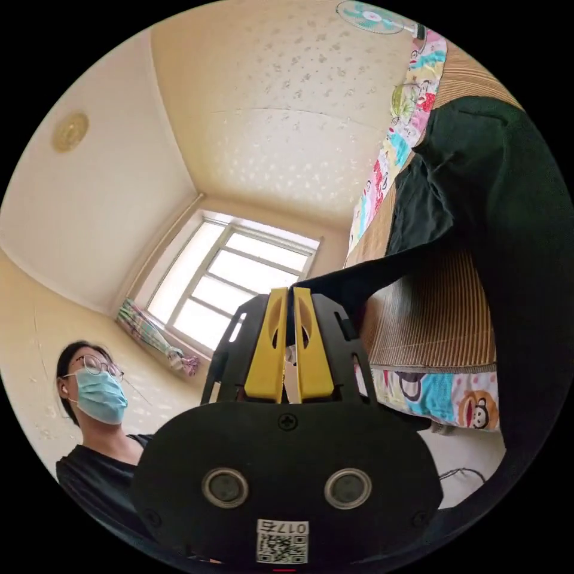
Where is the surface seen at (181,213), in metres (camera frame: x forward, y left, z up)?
(2.357, 1.809, 1.353)

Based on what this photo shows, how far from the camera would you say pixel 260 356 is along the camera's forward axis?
7.2cm

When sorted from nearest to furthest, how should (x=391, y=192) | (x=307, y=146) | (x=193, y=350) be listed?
(x=391, y=192) → (x=307, y=146) → (x=193, y=350)

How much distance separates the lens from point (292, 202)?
2.050 metres

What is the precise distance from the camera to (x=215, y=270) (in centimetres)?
229.8

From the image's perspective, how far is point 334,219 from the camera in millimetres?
2014

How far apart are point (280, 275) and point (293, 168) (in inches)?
52.41

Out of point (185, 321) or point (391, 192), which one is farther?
point (185, 321)

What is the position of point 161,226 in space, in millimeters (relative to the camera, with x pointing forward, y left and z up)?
(2161, 2043, 1072)

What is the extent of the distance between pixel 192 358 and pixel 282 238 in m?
1.958

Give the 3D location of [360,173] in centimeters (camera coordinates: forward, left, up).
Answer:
(130.7, -72.9, 117.8)

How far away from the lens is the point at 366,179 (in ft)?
4.398

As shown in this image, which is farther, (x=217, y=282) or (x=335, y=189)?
(x=217, y=282)

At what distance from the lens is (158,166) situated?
151.1 cm

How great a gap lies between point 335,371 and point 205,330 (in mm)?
2247

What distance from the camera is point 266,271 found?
2224 mm

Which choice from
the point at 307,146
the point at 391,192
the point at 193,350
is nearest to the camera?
the point at 391,192

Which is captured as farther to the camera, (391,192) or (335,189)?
(335,189)

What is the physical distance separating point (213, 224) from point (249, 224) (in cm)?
79.9

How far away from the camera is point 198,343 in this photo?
1.887 m

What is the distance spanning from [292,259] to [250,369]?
2278 mm

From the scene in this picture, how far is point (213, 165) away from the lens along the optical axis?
1.824m

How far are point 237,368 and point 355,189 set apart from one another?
1.983 metres
